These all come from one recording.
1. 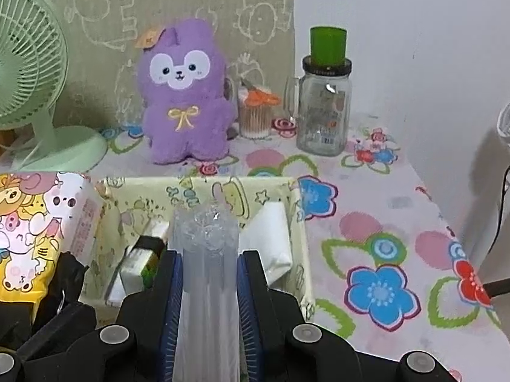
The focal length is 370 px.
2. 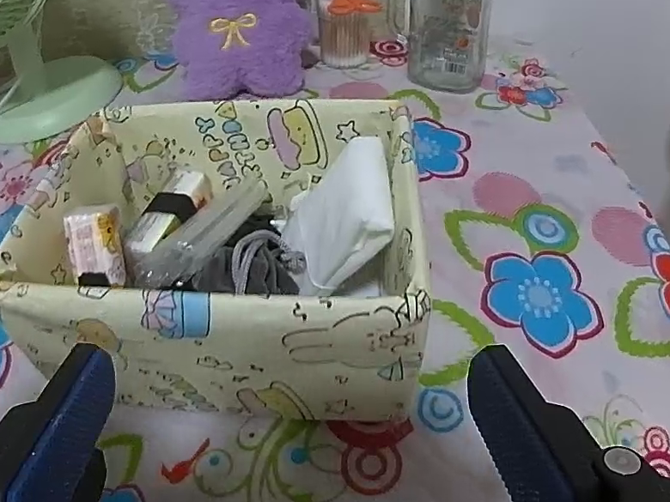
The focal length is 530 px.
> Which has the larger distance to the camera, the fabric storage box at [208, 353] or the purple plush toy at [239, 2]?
The purple plush toy
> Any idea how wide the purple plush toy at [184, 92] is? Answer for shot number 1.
Approximately 12.5 centimeters
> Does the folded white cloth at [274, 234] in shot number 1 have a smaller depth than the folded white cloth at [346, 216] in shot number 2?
No
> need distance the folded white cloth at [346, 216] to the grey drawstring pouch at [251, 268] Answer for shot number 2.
Approximately 5.2 centimeters
